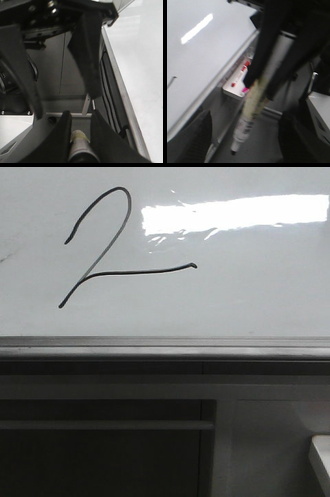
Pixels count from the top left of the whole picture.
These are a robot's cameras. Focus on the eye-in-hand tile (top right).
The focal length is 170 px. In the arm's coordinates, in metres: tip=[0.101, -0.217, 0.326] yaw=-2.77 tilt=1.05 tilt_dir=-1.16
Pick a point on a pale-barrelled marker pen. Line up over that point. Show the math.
Pale-barrelled marker pen: at (248, 119)
Spot straight below the gripper: (247, 142)
Offset right in the image ≈ 0.002 m
Offset up in the image ≈ 0.012 m
Image right, in the arm's axes = (cos(yaw), sin(yaw)) = (cos(-2.77), sin(-2.77)) = (-0.932, -0.363)
Image up, in the arm's axes = (-sin(yaw), cos(yaw)) = (0.363, -0.932)
Move = offset right × image right + offset up × image up = 0.002 × (-0.932, -0.363) + 0.012 × (0.363, -0.932) = (0.002, -0.012) m
New position = tip + move = (0.101, -0.217) + (0.002, -0.012) = (0.103, -0.229) m
Length of the move = √(0.002² + (-0.012)²) = 0.012 m
Lined up before the move (within 0.02 m)? 0.012 < 0.02, so yes
